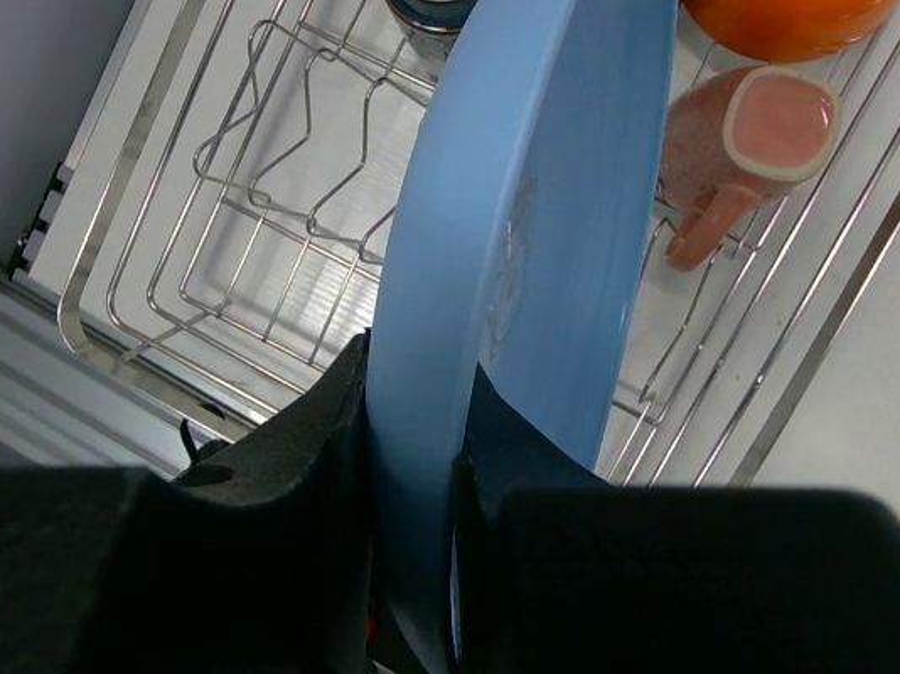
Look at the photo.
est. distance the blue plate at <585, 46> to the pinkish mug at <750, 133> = 11.0 centimeters
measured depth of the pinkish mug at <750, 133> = 25.8 centimeters
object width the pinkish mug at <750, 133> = 8.8 centimeters
